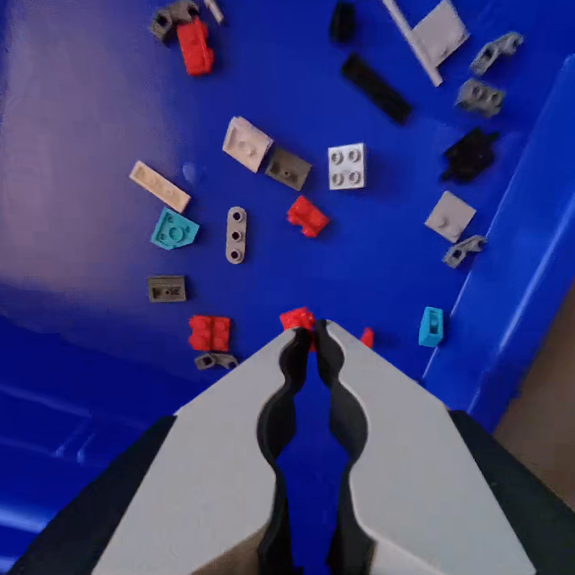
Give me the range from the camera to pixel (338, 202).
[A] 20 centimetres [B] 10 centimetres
A

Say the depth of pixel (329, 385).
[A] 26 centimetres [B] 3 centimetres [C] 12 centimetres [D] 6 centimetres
C

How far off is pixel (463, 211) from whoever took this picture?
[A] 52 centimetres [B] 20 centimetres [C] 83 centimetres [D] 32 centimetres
B

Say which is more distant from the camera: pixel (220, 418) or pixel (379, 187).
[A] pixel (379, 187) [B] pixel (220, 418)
A

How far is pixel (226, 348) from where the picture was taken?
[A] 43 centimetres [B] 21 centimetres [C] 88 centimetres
B

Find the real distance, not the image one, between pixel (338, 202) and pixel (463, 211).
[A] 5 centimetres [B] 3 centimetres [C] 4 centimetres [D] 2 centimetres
A

